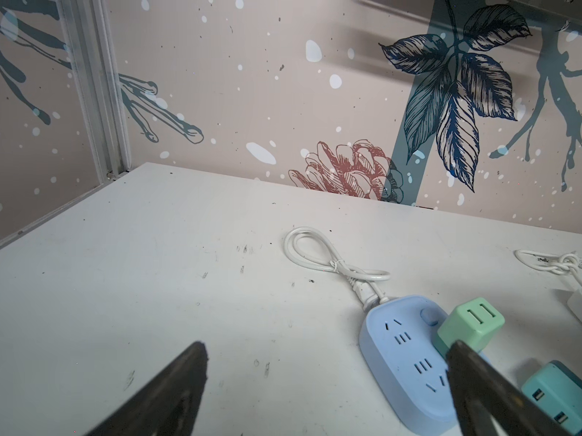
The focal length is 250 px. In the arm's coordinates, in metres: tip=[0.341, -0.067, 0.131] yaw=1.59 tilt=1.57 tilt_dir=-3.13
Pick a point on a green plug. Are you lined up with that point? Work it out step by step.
Green plug: at (474, 321)
Spot straight below the gripper: below the picture
Offset right in the picture ≈ 0.129 m
Offset up in the picture ≈ 0.072 m
Picture right, in the arm's axes = (cos(yaw), sin(yaw)) = (cos(1.59), sin(1.59)) = (-0.019, 1.000)
Picture up, in the arm's axes = (-sin(yaw), cos(yaw)) = (-1.000, -0.019)
Move = offset right × picture right + offset up × picture up = 0.129 × (-0.019, 1.000) + 0.072 × (-1.000, -0.019) = (-0.074, 0.128) m
Goal = tip + move = (0.341, -0.067) + (-0.074, 0.128) = (0.267, 0.061) m
Distance to move = √((-0.074)² + 0.128²) = 0.148 m
Lined up (within 0.02 m)? 0.148 ≥ 0.02, so no
